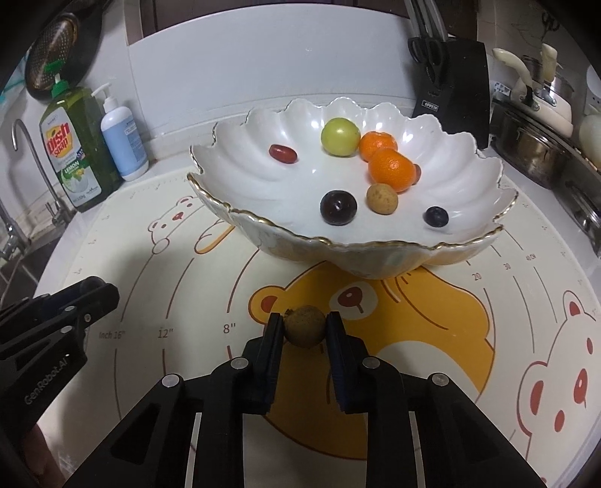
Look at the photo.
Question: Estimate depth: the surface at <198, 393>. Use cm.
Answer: 6.4cm

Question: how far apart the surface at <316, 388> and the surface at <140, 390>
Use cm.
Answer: 11.7cm

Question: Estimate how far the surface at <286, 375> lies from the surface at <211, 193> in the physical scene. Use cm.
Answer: 12.0cm

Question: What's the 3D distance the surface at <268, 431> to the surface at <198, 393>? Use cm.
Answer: 6.0cm

